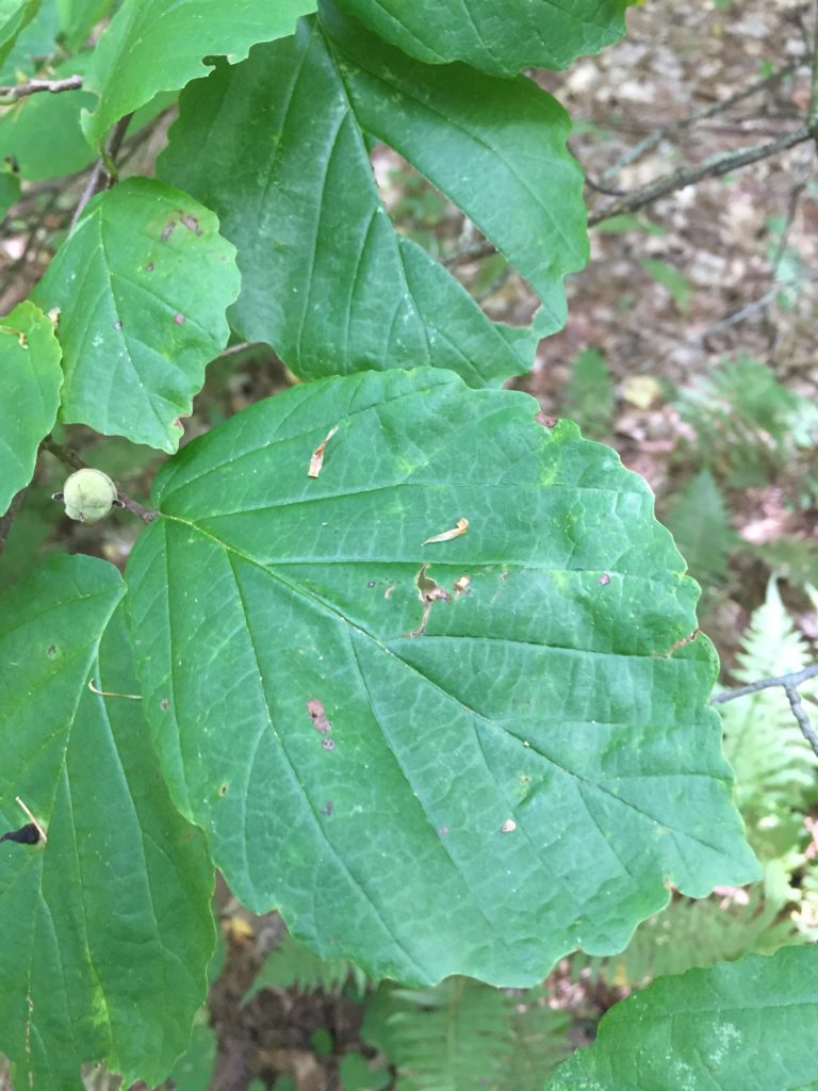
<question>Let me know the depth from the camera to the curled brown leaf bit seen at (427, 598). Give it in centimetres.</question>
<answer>around 23.9 centimeters</answer>
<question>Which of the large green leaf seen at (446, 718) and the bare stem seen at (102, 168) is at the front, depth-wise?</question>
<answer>the large green leaf</answer>
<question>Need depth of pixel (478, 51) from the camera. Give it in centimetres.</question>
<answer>around 24.9 centimeters</answer>
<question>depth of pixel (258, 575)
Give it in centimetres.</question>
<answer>around 24.8 centimeters</answer>
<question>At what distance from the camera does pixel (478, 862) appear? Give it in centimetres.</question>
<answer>around 22.9 centimeters</answer>
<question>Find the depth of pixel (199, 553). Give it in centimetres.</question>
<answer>around 25.5 centimeters</answer>
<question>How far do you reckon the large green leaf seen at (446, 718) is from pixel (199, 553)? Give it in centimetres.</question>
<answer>around 6.3 centimeters</answer>
